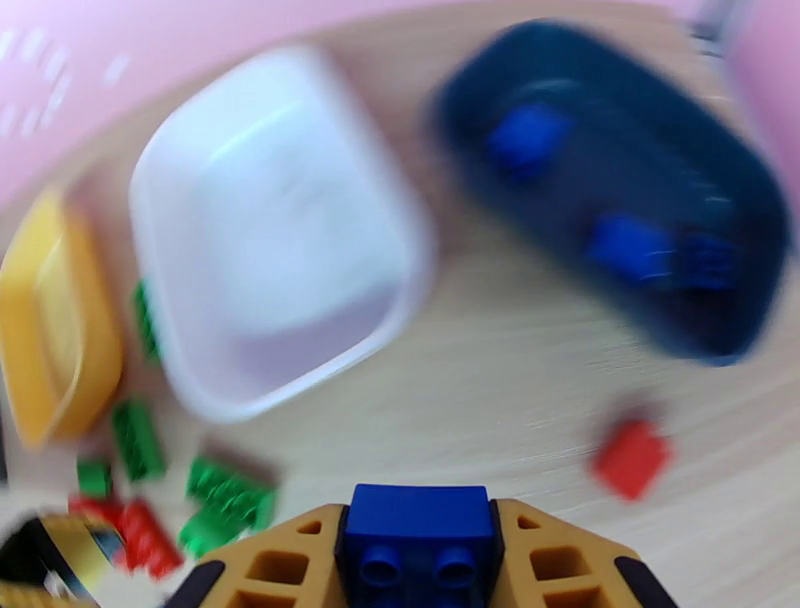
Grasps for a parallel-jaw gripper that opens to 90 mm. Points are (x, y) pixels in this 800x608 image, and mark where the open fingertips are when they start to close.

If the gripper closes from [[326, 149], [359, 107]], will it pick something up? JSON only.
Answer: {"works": true}

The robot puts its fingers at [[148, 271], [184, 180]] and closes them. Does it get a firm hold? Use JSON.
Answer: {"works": false, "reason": "off_balance"}

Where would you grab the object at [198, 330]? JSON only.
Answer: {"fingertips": [[338, 166], [378, 139]]}

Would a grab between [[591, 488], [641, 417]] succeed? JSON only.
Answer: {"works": true}

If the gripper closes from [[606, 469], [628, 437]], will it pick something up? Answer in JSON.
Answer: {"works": false, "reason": "too_narrow"}

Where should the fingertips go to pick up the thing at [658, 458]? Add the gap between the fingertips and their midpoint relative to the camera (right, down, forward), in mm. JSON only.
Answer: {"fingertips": [[590, 429], [660, 479]], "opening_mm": 63, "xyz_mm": [132, 86, 222]}

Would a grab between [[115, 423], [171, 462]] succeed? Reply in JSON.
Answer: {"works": false, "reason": "blocked"}

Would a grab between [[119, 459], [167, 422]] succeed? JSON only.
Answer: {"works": true}

